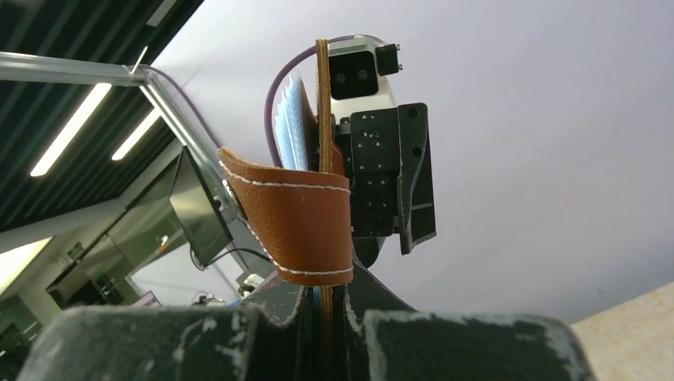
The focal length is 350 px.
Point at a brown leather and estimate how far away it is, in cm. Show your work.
Location: (293, 202)
Endpoints: (247, 218), (349, 213)
Span in pixels = √((349 - 247)² + (218 - 213)²) = 102 px
Actual span ≈ 2.5 cm
Distance from the camera = focal length × actual span / span in pixels = 350 × 2.5 / 102 = 8.6 cm
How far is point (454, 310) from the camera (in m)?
0.730
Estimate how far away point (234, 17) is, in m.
0.702
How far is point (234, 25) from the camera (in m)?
0.707
